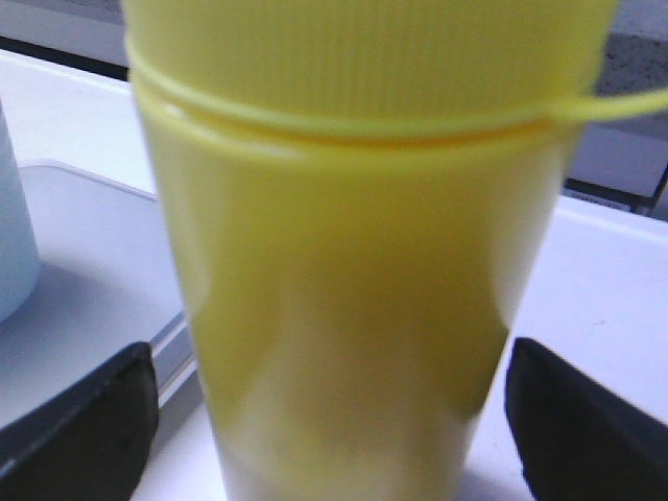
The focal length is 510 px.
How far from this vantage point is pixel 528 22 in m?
0.076

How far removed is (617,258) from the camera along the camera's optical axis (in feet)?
0.875

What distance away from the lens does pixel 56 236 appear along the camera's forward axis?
0.210m

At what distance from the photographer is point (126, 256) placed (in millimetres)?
202

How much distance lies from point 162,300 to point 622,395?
0.581ft

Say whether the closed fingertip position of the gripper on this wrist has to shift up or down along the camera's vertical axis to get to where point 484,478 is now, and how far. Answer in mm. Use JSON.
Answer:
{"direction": "down", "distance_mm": 48}

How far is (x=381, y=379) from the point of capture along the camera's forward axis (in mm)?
94

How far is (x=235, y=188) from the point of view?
0.268ft

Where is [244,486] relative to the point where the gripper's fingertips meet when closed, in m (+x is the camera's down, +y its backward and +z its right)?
(0.029, -0.010, -0.024)

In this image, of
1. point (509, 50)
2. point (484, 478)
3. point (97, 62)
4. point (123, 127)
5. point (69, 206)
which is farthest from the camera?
point (97, 62)

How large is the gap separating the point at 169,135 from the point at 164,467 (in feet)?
0.424

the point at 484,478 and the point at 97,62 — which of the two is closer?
the point at 484,478

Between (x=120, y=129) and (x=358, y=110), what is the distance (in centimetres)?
34.0

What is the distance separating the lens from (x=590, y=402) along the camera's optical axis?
0.087 m

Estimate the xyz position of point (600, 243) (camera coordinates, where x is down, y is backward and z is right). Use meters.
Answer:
(0.003, -0.276, 0.144)

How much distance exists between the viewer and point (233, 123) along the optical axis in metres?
0.082

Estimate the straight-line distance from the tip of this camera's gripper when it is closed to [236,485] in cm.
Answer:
4.3

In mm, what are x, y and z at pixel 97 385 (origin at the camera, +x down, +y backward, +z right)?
(26, -93, -42)

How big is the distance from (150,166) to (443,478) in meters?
0.273

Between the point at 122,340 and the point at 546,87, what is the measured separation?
14.5cm

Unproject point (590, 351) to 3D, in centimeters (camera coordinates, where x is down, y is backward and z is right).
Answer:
(4.7, -21.7, 10.8)

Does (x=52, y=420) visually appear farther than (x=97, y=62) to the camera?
No

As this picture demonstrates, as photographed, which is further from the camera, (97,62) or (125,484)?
(97,62)

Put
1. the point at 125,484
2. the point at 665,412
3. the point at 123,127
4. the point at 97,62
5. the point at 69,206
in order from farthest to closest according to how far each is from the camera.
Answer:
the point at 97,62 > the point at 123,127 > the point at 69,206 > the point at 665,412 > the point at 125,484

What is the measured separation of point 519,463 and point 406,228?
135mm

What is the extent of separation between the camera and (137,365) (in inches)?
4.09

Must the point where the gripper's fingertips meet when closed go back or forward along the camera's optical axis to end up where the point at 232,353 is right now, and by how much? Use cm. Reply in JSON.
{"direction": "back", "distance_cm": 1.8}
